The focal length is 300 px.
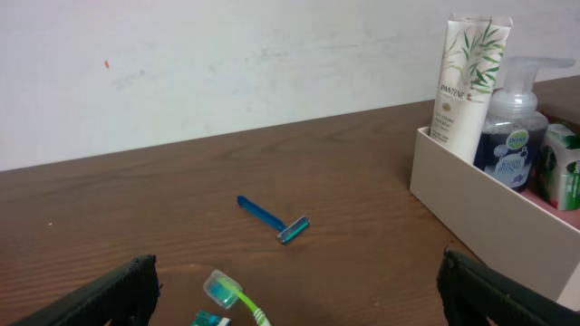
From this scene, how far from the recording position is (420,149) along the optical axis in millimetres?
342

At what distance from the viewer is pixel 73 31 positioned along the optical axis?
1.550 feet

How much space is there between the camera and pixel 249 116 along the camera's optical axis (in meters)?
0.601

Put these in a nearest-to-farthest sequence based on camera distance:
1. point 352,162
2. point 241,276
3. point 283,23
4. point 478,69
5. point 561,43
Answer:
1. point 478,69
2. point 241,276
3. point 352,162
4. point 283,23
5. point 561,43

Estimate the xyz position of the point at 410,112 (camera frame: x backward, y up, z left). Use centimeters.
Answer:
(-61.4, 10.6, -24.6)

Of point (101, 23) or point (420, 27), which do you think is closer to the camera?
point (101, 23)

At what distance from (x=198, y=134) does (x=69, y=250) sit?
12.01 inches

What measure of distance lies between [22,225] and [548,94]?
0.986 m

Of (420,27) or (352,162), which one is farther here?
(420,27)

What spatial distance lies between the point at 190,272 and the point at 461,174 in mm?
293

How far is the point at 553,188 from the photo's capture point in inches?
13.04

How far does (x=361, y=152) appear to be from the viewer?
0.493 metres

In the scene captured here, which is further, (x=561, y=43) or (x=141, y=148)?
(x=561, y=43)

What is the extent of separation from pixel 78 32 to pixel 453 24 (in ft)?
1.791

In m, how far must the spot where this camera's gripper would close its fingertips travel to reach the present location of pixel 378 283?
0.216

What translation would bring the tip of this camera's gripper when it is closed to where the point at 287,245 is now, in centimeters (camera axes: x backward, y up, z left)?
(-23.6, -5.9, 0.4)

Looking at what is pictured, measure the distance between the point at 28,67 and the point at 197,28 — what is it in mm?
286

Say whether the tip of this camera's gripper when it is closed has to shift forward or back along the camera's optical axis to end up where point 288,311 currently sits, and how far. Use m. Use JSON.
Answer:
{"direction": "forward", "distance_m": 0.168}

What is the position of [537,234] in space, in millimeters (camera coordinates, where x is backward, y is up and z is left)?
(-217, -53, -183)

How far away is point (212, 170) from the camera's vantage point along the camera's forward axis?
19.26 inches

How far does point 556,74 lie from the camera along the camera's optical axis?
69.6cm

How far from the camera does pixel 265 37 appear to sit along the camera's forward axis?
53.0cm

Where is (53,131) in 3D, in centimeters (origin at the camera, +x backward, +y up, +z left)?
(-54.4, 6.0, 44.7)

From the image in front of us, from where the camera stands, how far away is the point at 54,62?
489 mm

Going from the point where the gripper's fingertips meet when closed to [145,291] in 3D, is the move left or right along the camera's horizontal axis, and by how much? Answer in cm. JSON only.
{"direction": "left", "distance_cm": 4.3}

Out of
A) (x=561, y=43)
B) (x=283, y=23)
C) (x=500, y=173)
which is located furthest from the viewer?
(x=561, y=43)

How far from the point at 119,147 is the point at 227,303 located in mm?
454
